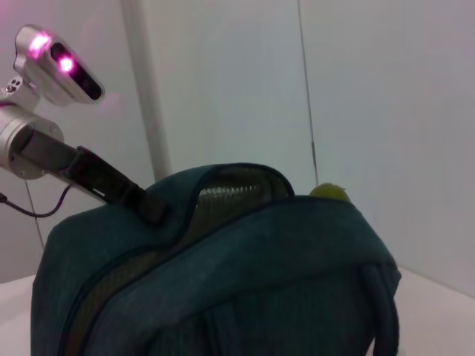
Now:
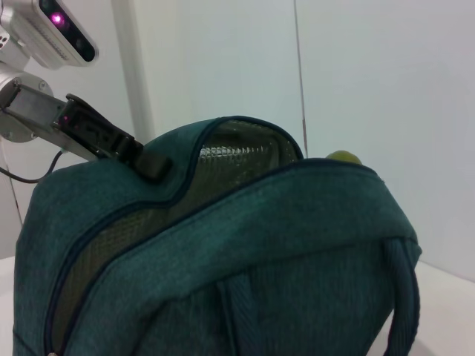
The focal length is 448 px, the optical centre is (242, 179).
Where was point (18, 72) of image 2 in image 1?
[31, 116]
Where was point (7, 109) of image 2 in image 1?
[21, 152]
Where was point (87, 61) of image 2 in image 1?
[93, 99]
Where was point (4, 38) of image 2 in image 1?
[17, 82]
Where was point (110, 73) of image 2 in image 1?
[121, 88]
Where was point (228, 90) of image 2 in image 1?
[234, 107]
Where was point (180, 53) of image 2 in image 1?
[188, 70]
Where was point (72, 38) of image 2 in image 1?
[79, 80]
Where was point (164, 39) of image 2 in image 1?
[172, 56]
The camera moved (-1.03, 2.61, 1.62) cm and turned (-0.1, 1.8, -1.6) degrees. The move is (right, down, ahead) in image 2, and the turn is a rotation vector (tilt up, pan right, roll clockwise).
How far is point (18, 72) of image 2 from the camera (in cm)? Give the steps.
Match in image 1: (31, 116)
Lens distortion: small
Without the rotation = (31, 116) rotated by (0.1, -1.8, 1.6) degrees = (15, 108)
Disparity in y = 108 - 72 = 36 px
Pixels from centre = 108 - 179 = -71 px
Depth = (focal length * move down - pixels from centre * move ahead) / disparity = (448 * 2.61 - (-71) * 1.62) / 36 = (1169.28 - (-115.02)) / 36 = 1284.3 / 36 = 35.7 cm
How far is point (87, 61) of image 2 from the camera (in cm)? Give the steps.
Match in image 1: (93, 99)
Lens distortion: small
Without the rotation = (93, 99) rotated by (0.1, -1.8, 1.6) degrees = (79, 93)
Disparity in y = 93 - 61 = 32 px
Pixels from centre = 93 - 179 = -86 px
Depth = (focal length * move down - pixels from centre * move ahead) / disparity = (448 * 2.61 - (-86) * 1.62) / 32 = (1169.28 - (-139.32)) / 32 = 1308.6 / 32 = 40.9 cm
